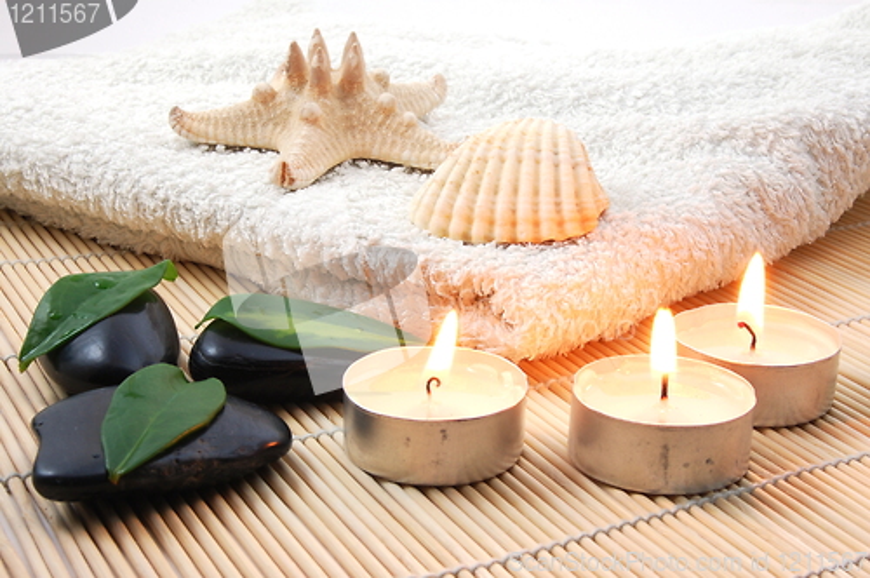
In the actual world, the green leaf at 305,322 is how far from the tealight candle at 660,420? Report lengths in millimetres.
Close to 83 millimetres.
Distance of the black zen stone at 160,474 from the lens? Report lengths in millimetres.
The depth is 266 millimetres.
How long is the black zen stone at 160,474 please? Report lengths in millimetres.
Best guess, 50 millimetres.
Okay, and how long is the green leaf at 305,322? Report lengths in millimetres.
Maybe 49 millimetres.
